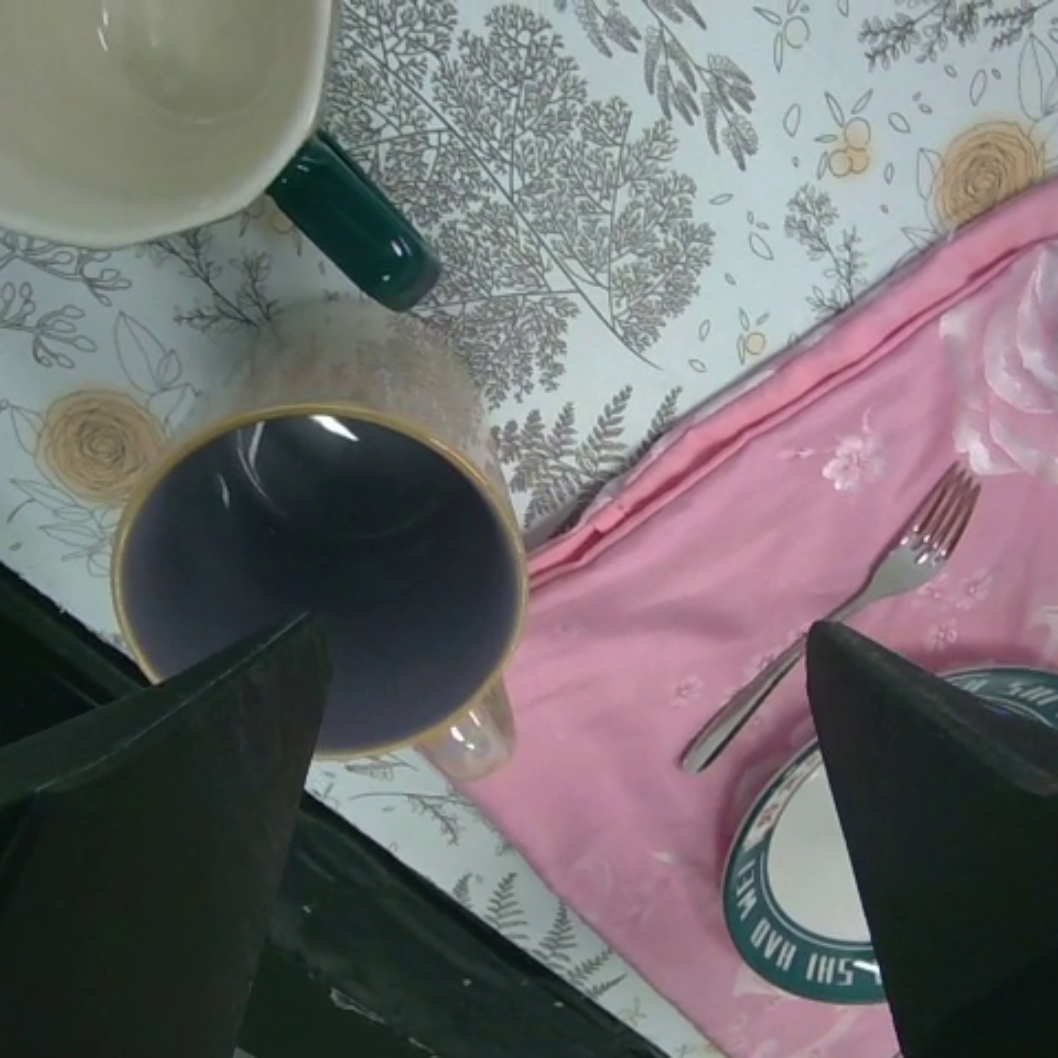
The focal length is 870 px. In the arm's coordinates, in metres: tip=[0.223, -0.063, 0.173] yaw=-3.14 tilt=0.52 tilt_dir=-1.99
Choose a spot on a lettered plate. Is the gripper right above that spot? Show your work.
Lettered plate: pixel (796, 924)
Where the gripper would land: (523, 550)
Offset right in the image ≈ 0.147 m
Offset up in the image ≈ -0.259 m
Image right, in the arm's axes = (cos(yaw), sin(yaw)) = (cos(-3.14), sin(-3.14)) = (-1.000, -0.002)
Image up, in the arm's axes = (-sin(yaw), cos(yaw)) = (0.002, -1.000)
Move = offset right × image right + offset up × image up = 0.147 × (-1.000, -0.002) + (-0.259) × (0.002, -1.000) = (-0.148, 0.259) m
New position = tip + move = (0.223, -0.063) + (-0.148, 0.259) = (0.075, 0.196) m
Distance to move = √((-0.148)² + 0.259²) = 0.298 m
Lined up (within 0.02 m)? 0.298 ≥ 0.02, so no
